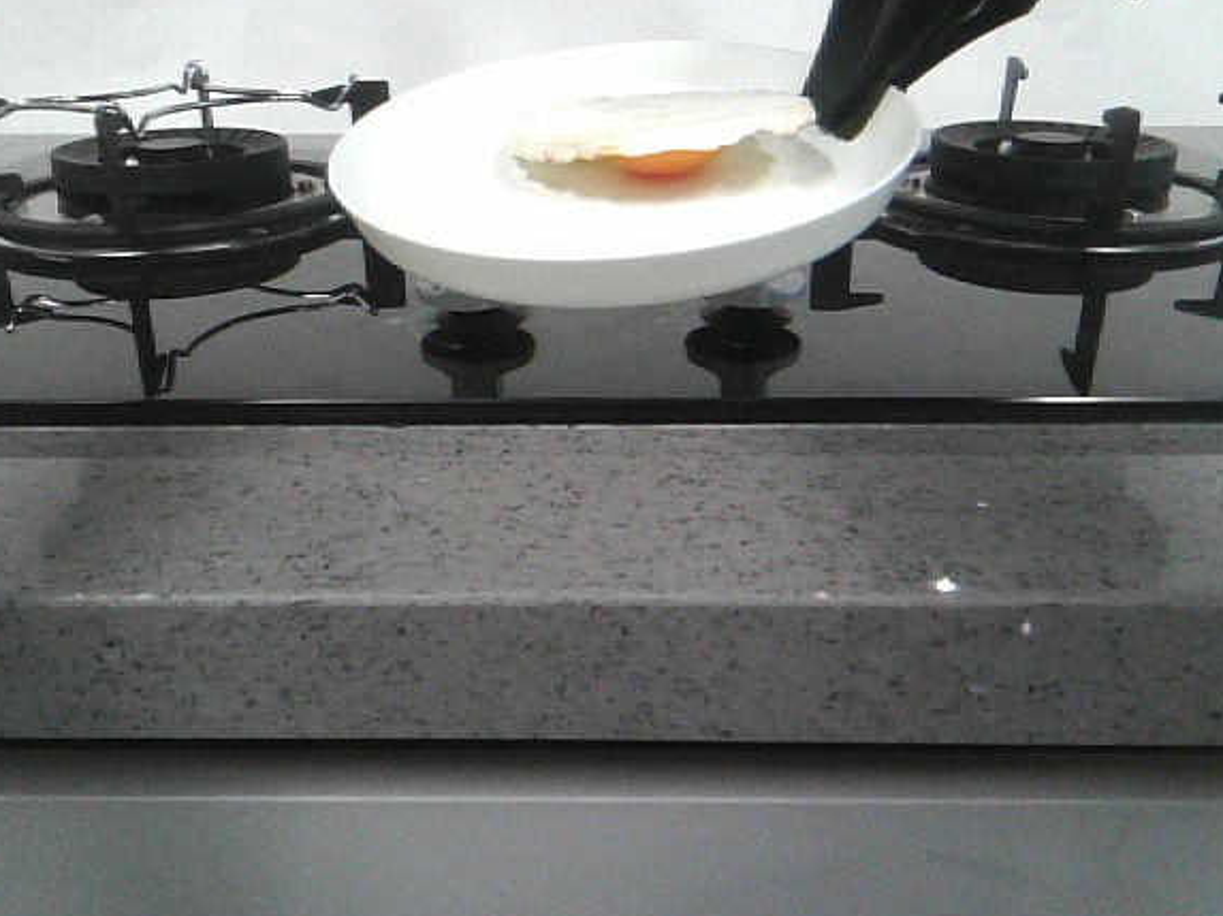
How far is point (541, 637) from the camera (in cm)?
23.5
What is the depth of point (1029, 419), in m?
0.31
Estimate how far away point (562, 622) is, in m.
0.23
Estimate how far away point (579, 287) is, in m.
0.27
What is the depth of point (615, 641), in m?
0.23
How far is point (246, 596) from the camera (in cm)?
23.3
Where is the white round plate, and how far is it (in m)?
(425, 159), 0.378 m
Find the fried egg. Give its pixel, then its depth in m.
(654, 135), 0.303 m
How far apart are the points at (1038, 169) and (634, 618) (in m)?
0.34
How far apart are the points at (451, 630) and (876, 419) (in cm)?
14.5
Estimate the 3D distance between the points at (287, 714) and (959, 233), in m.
0.35
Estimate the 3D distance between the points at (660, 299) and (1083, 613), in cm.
12.2
